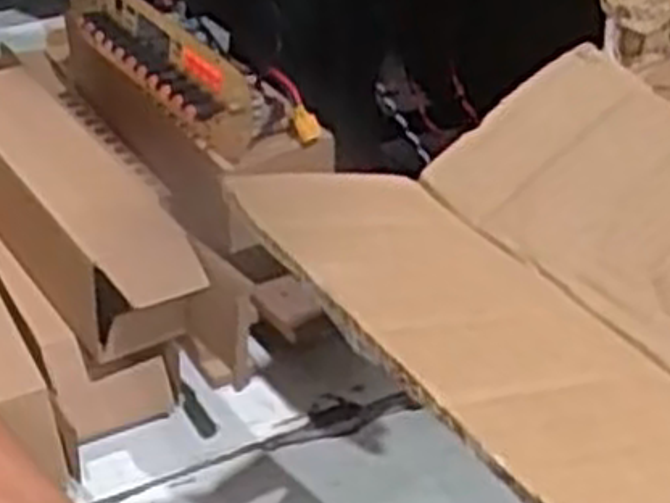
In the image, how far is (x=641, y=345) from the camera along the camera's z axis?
0.432 m

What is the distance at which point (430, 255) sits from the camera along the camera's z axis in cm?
46.1

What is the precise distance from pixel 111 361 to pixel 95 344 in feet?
0.057

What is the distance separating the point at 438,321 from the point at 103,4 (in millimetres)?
604

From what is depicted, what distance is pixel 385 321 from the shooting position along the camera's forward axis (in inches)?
15.82

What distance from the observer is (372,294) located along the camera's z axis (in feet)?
1.373

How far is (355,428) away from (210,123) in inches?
10.15

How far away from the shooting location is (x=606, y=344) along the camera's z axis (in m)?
0.425

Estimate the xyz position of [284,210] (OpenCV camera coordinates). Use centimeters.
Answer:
(-2.0, -1.6, 46.4)

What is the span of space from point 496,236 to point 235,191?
0.113 m

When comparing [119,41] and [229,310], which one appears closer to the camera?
[229,310]

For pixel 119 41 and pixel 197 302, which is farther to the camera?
pixel 119 41

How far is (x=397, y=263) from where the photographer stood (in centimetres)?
44.9

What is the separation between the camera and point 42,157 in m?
0.895

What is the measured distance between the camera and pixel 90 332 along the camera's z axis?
85.3 centimetres

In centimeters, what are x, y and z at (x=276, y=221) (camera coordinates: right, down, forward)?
(-2.3, -1.2, 45.6)

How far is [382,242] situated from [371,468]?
440 mm

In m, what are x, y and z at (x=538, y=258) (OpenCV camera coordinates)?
(0.079, 0.003, 0.476)

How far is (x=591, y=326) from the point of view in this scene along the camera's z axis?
0.436m
